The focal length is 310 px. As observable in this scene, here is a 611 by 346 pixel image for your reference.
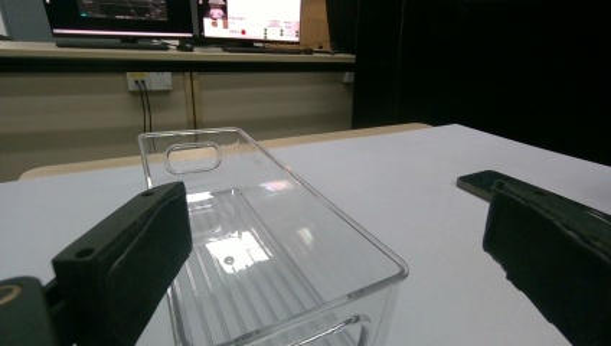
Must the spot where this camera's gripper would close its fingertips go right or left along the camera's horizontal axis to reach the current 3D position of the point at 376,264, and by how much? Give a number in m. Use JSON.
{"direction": "right", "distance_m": 0.026}

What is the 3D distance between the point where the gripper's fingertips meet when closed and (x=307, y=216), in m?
0.109

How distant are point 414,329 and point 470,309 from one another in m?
0.049

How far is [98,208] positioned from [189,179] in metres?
0.094

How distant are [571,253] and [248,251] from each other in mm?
232

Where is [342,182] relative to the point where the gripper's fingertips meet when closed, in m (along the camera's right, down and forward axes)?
(0.037, 0.005, 0.289)

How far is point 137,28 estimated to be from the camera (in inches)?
61.58

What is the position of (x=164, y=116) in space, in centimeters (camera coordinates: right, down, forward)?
(-66.1, -26.7, 146.4)

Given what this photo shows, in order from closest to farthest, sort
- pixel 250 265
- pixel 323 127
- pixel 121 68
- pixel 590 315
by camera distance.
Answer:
1. pixel 590 315
2. pixel 250 265
3. pixel 121 68
4. pixel 323 127

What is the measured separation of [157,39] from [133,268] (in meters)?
1.878

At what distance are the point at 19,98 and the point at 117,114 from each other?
0.314 metres

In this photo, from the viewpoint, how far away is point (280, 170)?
24.9 centimetres

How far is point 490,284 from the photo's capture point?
24.0cm

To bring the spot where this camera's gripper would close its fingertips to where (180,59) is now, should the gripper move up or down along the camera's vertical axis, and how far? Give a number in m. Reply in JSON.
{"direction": "up", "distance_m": 0.397}

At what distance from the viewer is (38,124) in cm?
119.9

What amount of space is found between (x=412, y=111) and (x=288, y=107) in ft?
2.326

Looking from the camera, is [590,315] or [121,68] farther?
[121,68]

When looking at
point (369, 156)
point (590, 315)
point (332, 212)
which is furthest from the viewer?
point (369, 156)

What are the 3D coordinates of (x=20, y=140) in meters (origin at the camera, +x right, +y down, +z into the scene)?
(-1.088, -0.123, 1.185)

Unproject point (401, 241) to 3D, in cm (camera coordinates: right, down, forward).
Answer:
(8.8, 6.3, 28.8)

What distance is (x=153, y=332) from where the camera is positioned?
191mm

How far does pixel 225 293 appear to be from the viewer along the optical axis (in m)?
0.221

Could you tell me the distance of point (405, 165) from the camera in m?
0.471

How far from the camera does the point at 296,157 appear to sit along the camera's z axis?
1.552ft

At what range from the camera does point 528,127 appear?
48.25 inches

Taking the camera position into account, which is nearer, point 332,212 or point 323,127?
point 332,212

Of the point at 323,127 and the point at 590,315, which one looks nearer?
the point at 590,315
